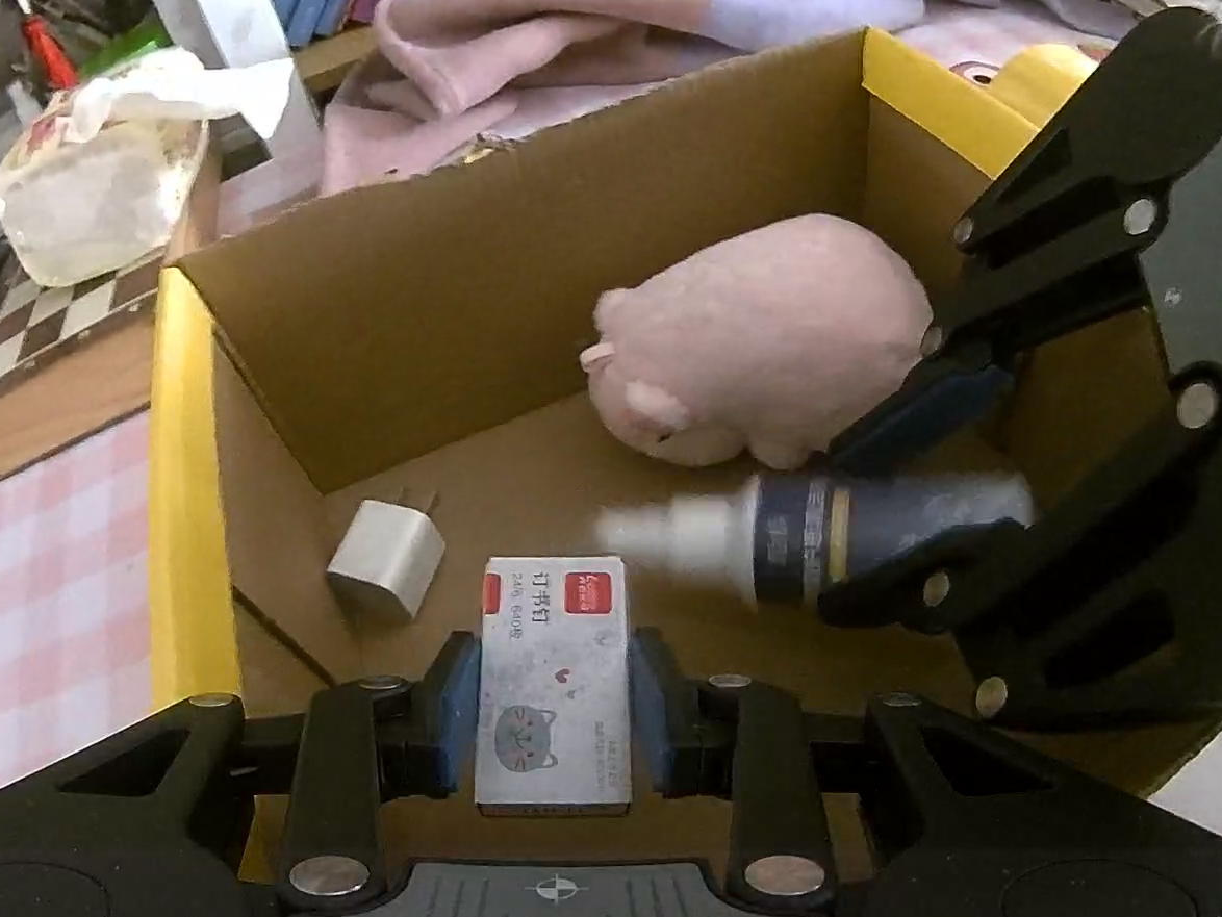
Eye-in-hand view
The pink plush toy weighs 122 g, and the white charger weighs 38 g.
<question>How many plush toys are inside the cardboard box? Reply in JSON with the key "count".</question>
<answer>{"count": 1}</answer>
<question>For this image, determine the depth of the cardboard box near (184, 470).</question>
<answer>0.155 meters.</answer>
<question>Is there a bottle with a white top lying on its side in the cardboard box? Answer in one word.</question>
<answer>Yes</answer>
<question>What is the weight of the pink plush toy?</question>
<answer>The pink plush toy weighs 122 g.</answer>
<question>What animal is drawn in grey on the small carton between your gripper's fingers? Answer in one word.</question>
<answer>Cat</answer>
